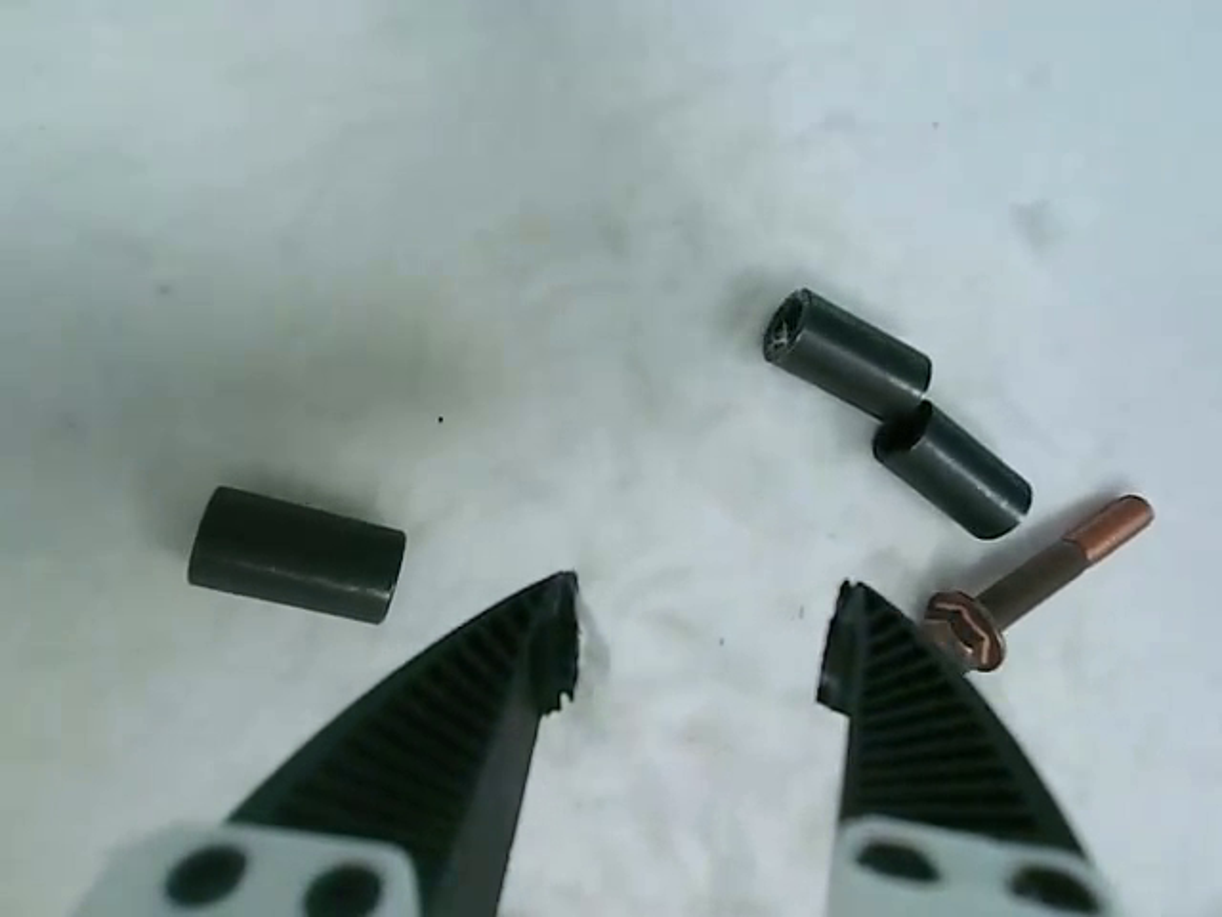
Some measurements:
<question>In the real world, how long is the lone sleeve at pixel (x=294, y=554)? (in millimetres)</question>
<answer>close to 33mm</answer>
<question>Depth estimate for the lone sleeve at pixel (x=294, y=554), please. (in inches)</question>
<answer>I'd say 5.7in.</answer>
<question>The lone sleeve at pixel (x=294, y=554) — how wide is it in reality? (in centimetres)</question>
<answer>About 1.7cm, judging by the image.</answer>
